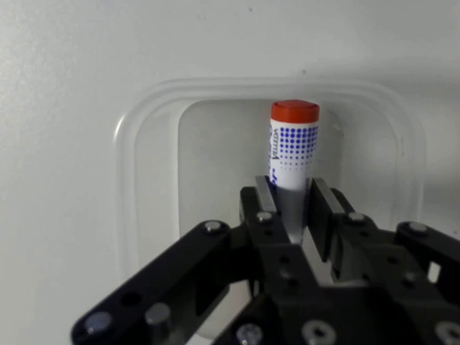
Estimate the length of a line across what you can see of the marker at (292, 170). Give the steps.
Physical size ≈ 1.8 cm
Edge pixels: (269, 169), (310, 172)
Apparent size = √((310 − 269)² + (172 − 169)²) = 41 px
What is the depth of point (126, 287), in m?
0.094
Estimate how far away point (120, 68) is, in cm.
18.6
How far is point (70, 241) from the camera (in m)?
0.213
